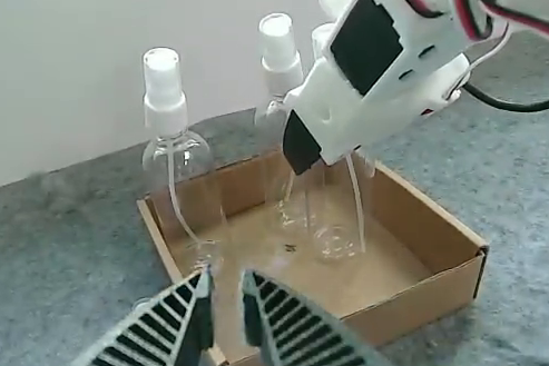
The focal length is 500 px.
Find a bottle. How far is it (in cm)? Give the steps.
Location: (177, 155)
Opposite edges: (142, 167), (211, 153)
Size in pixels = sqrt((211 - 142)^2 + (167 - 153)^2) = 70 px
Actual size ≈ 4.0 cm
Depth = focal length * actual size / size in pixels = 500 * 4.0 / 70 = 28.6 cm
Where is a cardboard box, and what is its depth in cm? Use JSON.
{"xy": [420, 270], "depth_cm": 30.4}
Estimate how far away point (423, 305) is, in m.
0.26
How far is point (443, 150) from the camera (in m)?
0.40
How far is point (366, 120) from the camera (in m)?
0.21
